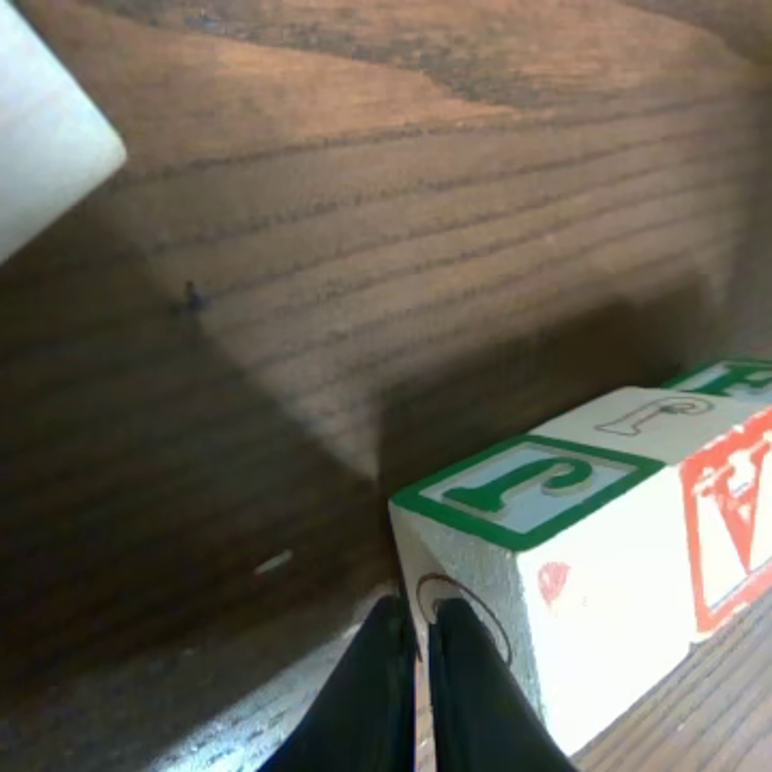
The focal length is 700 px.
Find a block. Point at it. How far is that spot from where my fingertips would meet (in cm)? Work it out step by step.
Where the fingertips would meet: at (419, 634), depth ≈ 9.5 cm
Block: at (603, 528), depth ≈ 8.8 cm
Forward = object depth - fingertip depth = 8.8 - 9.5 = -0.7 cm
Right of the fingertips ≈ 2.3 cm
Down from the fingertips ≈ -1.6 cm
Total distance = sqrt(forward^2 + right^2 + down^2) = sqrt((-0.7)^2 + 2.3^2 + (-1.6)^2) = 2.9 cm
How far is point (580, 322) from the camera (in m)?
0.13
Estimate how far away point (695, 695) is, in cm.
16.8
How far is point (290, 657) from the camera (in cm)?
9.6
